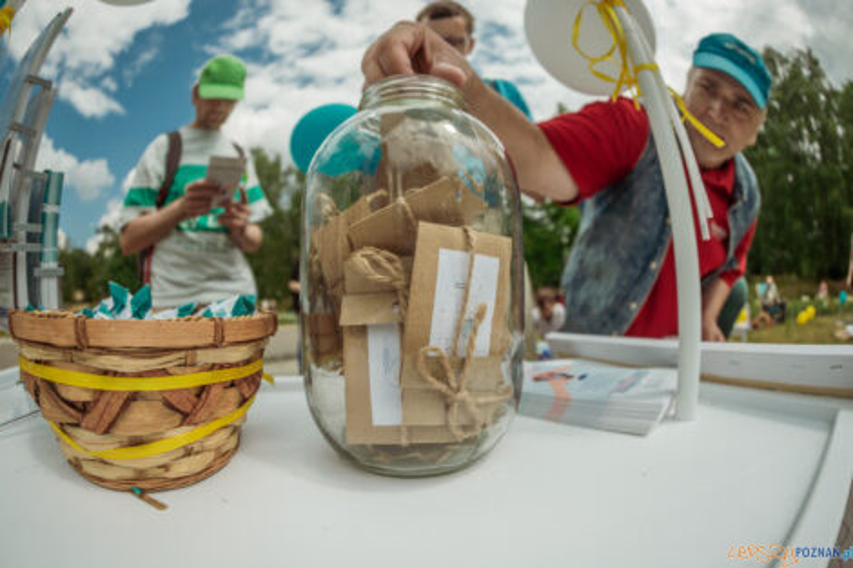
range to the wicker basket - 38.3 cm
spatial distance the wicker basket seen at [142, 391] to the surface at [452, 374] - 22.2 cm
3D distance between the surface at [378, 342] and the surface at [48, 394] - 24.6 cm
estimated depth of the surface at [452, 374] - 38.9 cm
